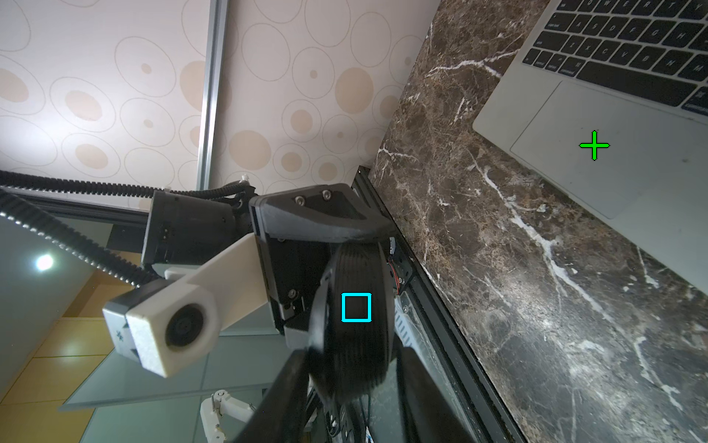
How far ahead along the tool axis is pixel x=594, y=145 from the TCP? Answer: 191 mm.
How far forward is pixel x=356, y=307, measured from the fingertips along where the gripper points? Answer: 15 mm.
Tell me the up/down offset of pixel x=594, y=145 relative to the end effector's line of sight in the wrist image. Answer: Up 40 mm.
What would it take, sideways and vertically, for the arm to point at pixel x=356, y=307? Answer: Right 1 mm, up 11 mm.
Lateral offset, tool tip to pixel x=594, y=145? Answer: Right 239 mm.
